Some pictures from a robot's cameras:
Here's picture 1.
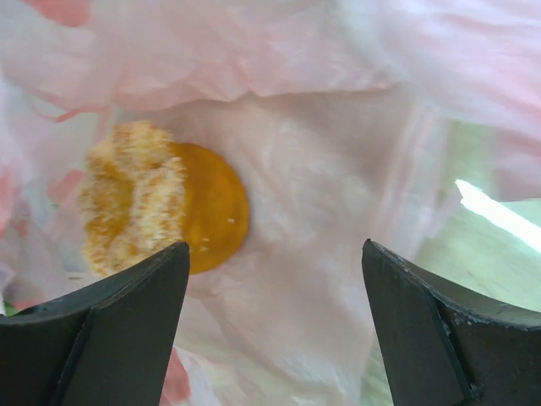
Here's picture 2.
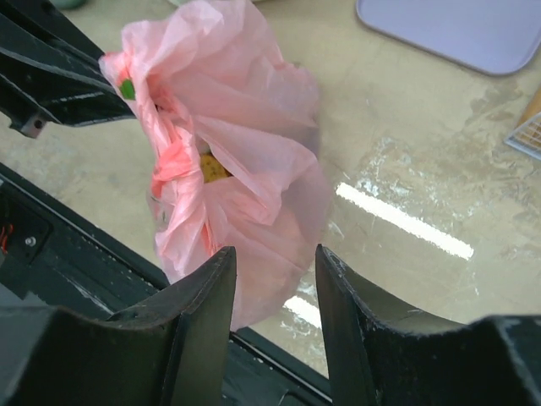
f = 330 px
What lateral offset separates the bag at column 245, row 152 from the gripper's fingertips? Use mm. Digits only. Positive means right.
-23
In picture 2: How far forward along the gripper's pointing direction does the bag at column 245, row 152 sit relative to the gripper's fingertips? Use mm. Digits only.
112
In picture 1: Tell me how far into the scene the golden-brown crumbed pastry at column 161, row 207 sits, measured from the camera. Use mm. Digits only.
223
